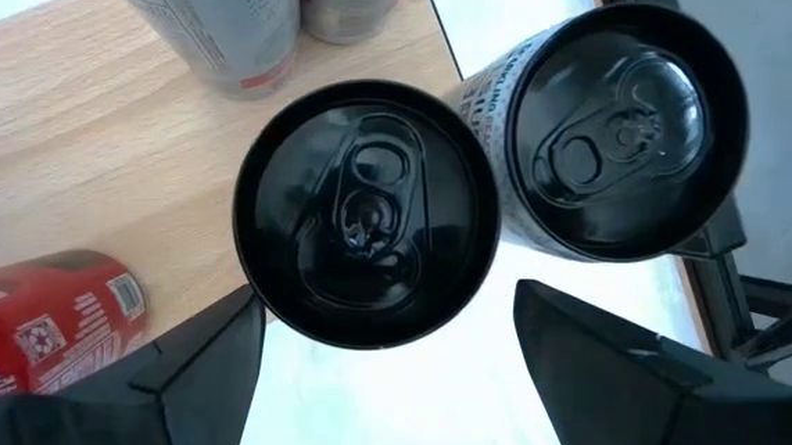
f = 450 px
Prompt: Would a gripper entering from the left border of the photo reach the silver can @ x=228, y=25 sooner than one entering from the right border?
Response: yes

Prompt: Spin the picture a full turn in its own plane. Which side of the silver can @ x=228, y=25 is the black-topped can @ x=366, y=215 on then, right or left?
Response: right

